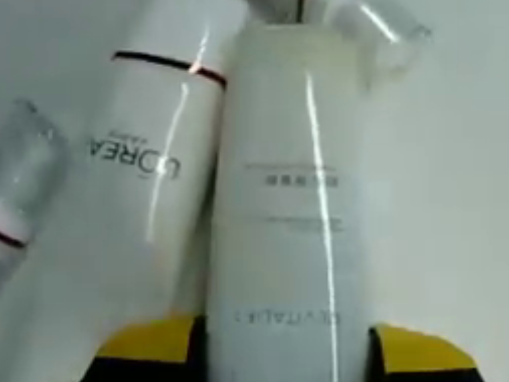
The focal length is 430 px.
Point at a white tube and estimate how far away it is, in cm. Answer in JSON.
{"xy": [288, 320], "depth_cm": 8.6}
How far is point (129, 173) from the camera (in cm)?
11.4
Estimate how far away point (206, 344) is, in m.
0.090
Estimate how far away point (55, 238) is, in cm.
12.6
